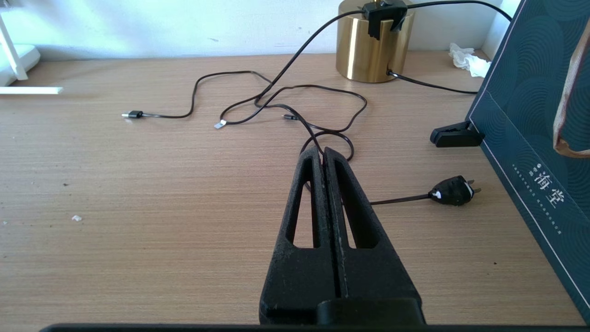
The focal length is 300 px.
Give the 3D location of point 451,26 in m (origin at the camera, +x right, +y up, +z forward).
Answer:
(0.285, 0.257, 0.544)

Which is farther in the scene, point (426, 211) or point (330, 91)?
point (330, 91)

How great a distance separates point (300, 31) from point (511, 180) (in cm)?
41.5

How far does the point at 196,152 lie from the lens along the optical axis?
401mm

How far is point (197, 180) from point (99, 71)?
0.36 metres

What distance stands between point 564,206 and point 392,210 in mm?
153

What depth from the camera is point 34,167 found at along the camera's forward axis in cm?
39.0

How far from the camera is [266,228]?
1.042 ft

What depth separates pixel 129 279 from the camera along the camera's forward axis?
11.20 inches

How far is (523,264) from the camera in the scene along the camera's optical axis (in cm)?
28.8

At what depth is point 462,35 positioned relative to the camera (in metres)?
0.56

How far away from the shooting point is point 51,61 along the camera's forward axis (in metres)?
0.59

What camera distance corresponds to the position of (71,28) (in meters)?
0.55

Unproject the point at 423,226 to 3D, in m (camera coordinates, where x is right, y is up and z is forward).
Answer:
(0.136, -0.063, 0.319)

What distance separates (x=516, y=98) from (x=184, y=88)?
47.4cm

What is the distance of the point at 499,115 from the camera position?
0.36m

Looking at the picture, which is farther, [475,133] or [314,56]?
[314,56]

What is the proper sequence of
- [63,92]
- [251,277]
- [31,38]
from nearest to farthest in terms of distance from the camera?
[251,277] → [63,92] → [31,38]

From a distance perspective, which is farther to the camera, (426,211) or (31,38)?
(31,38)

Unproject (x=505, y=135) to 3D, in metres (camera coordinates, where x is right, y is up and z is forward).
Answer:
(0.248, 0.038, 0.352)

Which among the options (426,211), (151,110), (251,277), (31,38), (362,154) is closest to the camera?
(251,277)

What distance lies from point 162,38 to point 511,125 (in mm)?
579

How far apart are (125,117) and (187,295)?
1.027 ft
